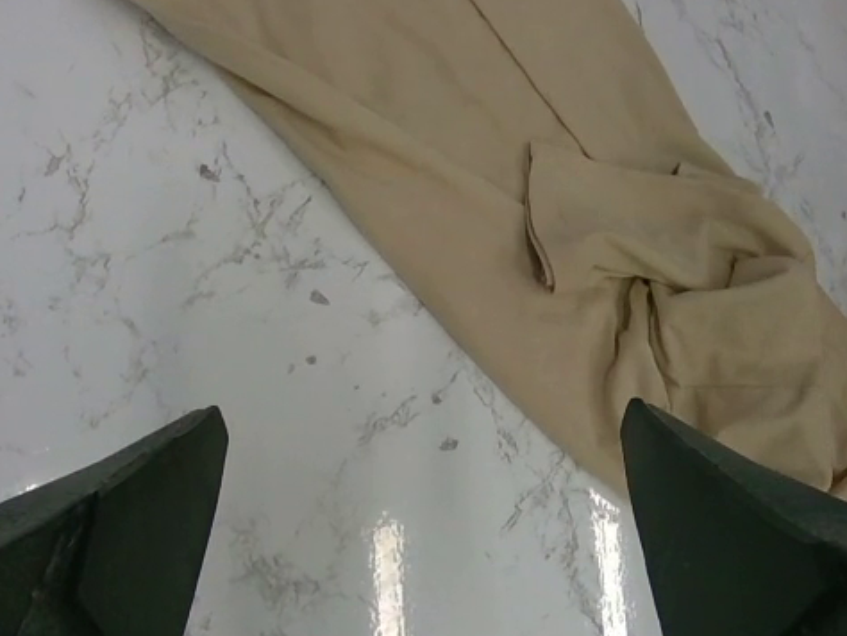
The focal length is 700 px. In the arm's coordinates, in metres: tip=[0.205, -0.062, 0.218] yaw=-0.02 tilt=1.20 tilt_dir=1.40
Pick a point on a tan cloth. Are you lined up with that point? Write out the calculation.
Tan cloth: at (444, 56)
Going straight down, the gripper lands at: (271, 492)
Offset right in the picture ≈ 0.088 m
Offset up in the picture ≈ 0.267 m
Picture right, in the arm's axes = (cos(yaw), sin(yaw)) = (cos(-0.02), sin(-0.02)) = (1.000, -0.020)
Picture up, in the arm's axes = (-sin(yaw), cos(yaw)) = (0.020, 1.000)
Move = offset right × picture right + offset up × picture up = 0.088 × (1.000, -0.020) + 0.267 × (0.020, 1.000) = (0.093, 0.265) m
New position = tip + move = (0.205, -0.062) + (0.093, 0.265) = (0.298, 0.203) m
Distance to move = √(0.093² + 0.265²) = 0.281 m
Lined up (within 0.02 m)? 0.281 ≥ 0.02, so no
